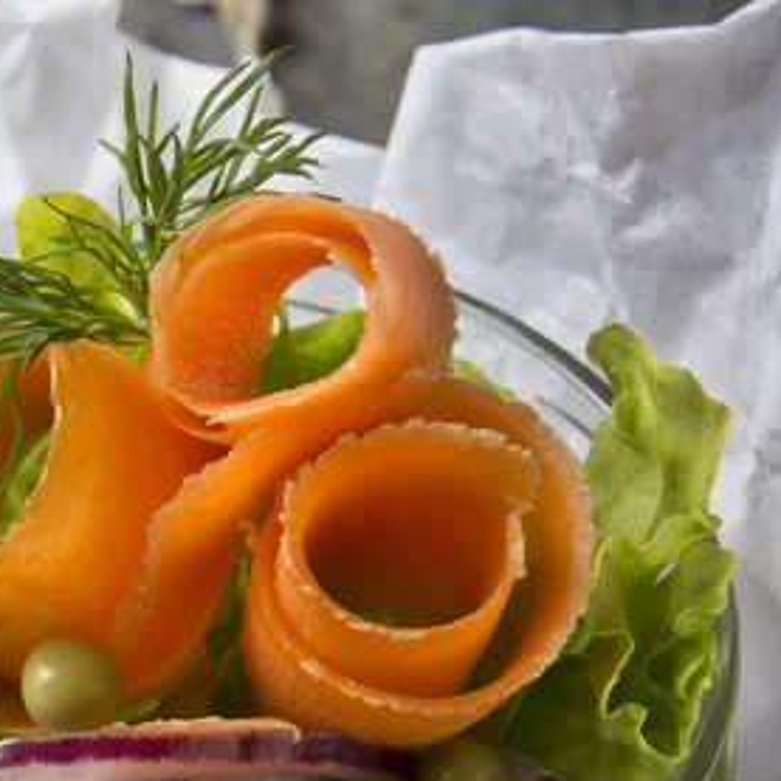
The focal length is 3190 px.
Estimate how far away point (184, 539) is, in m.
0.273
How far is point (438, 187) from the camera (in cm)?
36.2
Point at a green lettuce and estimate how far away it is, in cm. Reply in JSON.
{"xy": [635, 596], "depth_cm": 29.2}
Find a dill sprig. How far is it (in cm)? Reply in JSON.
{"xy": [63, 305], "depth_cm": 28.4}
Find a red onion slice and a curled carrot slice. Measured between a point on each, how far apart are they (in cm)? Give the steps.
Red onion slice: pixel (136, 765), depth ≈ 27.3 cm
Curled carrot slice: pixel (418, 570), depth ≈ 28.3 cm
Gap in the image plane ≈ 3.0 cm
Depth gap = 28.3 - 27.3 = 1.0 cm
Total distance = sqrt(gap in the image plane^2 + depth gap^2) = sqrt(3.0^2 + 1.0^2) = 3.2 cm
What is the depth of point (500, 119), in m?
0.356
